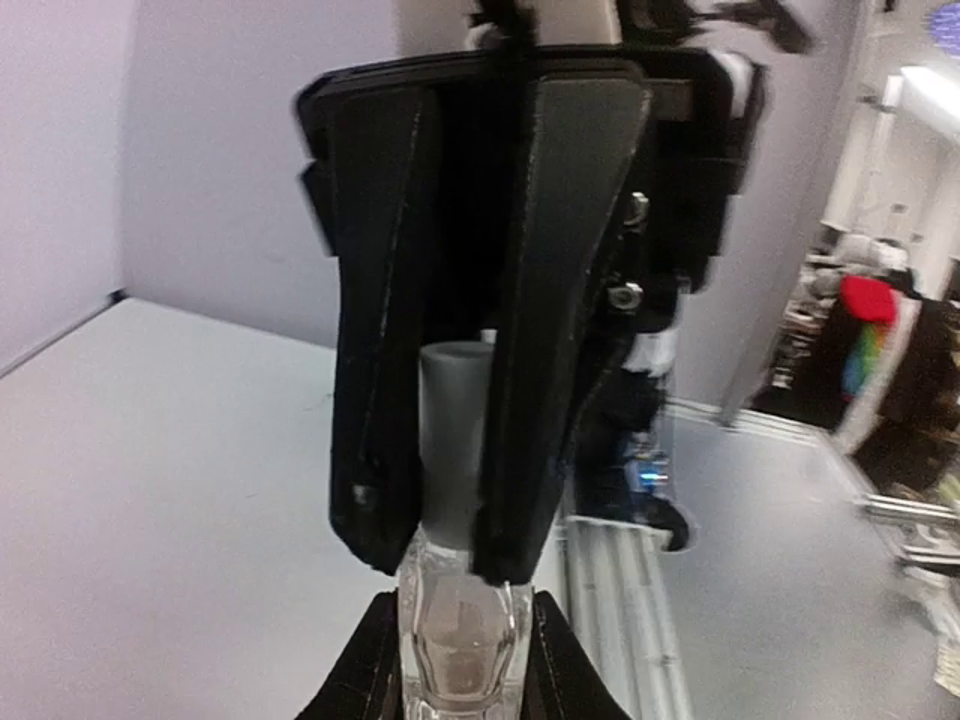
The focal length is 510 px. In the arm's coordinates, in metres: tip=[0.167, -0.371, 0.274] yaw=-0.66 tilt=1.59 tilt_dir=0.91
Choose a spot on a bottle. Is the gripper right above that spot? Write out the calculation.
Bottle: at (465, 626)
Spot straight below the gripper: (468, 609)
Error right in the picture ≈ -0.003 m
Error up in the picture ≈ -0.014 m
Picture right, in the arm's axes = (cos(yaw), sin(yaw)) = (cos(-0.66), sin(-0.66)) = (0.790, -0.613)
Picture up, in the arm's axes = (-sin(yaw), cos(yaw)) = (0.613, 0.790)
Move = error right * picture right + error up * picture up = -0.003 * (0.790, -0.613) + (-0.014) * (0.613, 0.790) = (-0.011, -0.009) m
Target = tip + move = (0.167, -0.371) + (-0.011, -0.009) = (0.156, -0.380) m
Length of the move = sqrt((-0.011)^2 + (-0.009)^2) = 0.014 m
Lined up (within 0.02 m)? 0.014 < 0.02, so yes
